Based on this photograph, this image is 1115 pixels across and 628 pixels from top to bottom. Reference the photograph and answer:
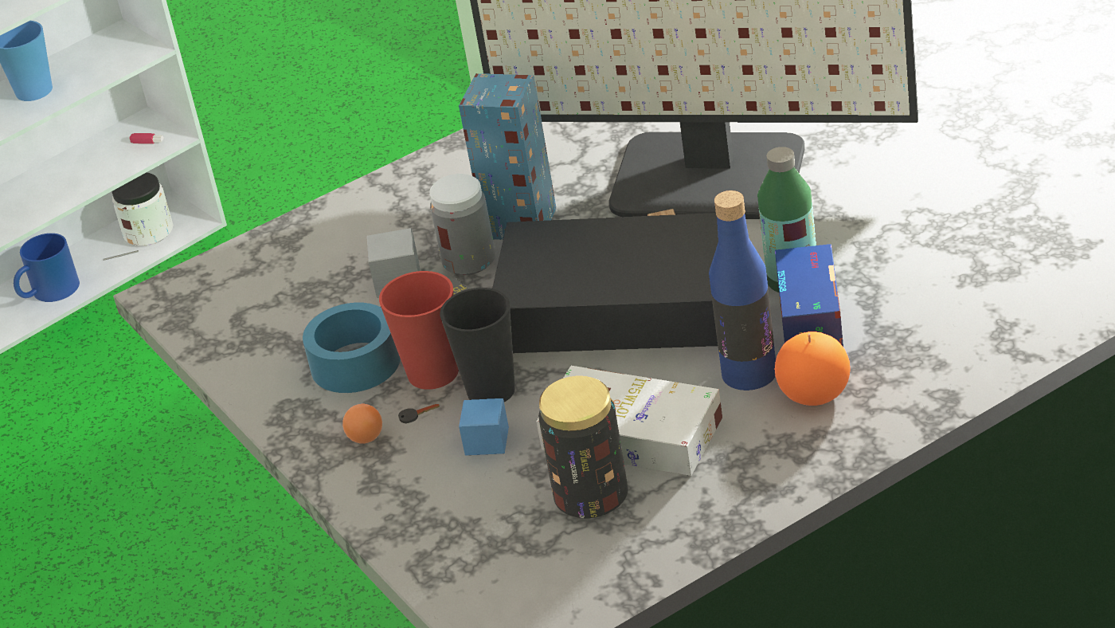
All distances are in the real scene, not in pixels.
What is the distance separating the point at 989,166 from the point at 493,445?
2.371ft

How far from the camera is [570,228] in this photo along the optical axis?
2.808 metres

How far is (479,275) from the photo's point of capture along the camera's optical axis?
2.870 m

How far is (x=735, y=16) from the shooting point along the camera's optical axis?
9.210ft

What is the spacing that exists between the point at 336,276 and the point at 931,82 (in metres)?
0.782

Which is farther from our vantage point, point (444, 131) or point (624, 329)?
point (444, 131)

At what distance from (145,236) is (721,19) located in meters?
1.664

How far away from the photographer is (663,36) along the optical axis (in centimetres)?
284.5

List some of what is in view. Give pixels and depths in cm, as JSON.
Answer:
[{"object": "cup", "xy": [481, 342], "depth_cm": 261.0}]

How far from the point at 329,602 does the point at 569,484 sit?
3.503 feet

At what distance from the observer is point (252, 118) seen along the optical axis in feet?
14.821

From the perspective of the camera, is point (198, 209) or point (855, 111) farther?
point (198, 209)

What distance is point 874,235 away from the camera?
282.5 centimetres

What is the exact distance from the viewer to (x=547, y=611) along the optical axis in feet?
7.916

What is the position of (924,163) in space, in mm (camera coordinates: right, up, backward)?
(437, 179, -2924)

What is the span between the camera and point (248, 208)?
4284 mm

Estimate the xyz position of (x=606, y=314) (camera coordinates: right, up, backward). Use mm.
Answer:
(54, 0, -2694)

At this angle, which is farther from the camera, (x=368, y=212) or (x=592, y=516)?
(x=368, y=212)
